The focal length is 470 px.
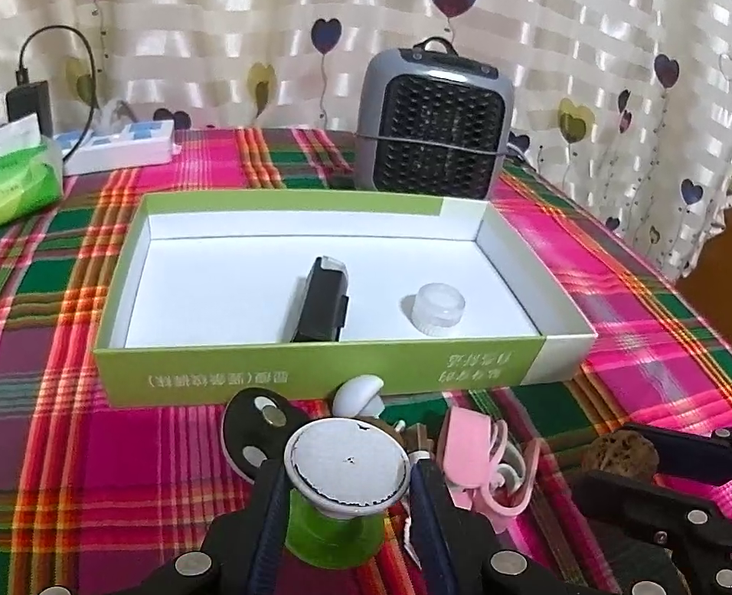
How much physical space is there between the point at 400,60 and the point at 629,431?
0.283m

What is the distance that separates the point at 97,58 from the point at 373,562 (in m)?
0.560

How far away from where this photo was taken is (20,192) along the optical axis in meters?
0.285

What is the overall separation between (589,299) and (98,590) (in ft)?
1.133

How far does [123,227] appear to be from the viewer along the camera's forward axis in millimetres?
307

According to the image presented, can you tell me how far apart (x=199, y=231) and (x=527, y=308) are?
8.58 inches

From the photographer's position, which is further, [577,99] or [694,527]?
[577,99]

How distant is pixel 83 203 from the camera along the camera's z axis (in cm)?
33.1

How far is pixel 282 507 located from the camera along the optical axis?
0.098 metres

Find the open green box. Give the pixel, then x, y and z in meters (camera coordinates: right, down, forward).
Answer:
[318,368], at (-0.020, 0.029, 0.193)

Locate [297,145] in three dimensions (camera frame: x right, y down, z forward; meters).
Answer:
(-0.073, -0.167, 0.495)

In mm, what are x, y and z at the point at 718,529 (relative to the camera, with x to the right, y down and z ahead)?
(104, 63, 96)

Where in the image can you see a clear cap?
(439,310)

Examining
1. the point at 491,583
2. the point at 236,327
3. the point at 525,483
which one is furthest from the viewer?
the point at 236,327

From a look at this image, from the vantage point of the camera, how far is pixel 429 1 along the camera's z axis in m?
0.529

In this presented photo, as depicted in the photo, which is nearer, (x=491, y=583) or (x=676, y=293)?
(x=491, y=583)

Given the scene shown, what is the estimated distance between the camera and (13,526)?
0.126 m

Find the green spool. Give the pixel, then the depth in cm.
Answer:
[333,533], 11.8 cm

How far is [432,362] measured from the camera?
20.7 cm

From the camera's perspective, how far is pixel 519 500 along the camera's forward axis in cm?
16.2
